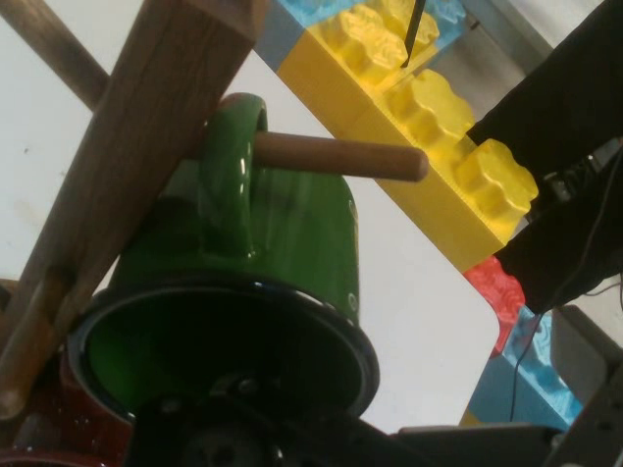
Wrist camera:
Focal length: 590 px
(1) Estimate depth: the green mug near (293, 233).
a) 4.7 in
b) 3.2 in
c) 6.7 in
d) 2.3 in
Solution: c
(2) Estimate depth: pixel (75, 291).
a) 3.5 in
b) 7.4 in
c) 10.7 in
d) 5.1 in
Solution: b
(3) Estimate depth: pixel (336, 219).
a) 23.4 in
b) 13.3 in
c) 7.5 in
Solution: c
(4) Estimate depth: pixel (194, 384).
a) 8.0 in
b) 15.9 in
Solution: a
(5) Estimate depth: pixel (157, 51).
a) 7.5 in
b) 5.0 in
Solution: b
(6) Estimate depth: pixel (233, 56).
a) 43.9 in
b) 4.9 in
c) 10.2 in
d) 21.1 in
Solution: b
